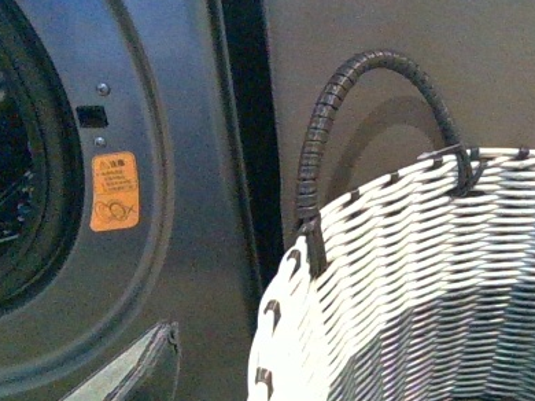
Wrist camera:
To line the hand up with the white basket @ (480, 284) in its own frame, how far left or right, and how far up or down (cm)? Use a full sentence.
Aligning the claw with the white basket @ (480, 284) in the end effector's frame takes 10.1 centimetres to the right and 20.3 centimetres down.
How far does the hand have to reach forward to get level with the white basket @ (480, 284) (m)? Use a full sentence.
Moving straight along its axis, the tool tip reaches the level of the white basket @ (480, 284) after 0.273 metres.
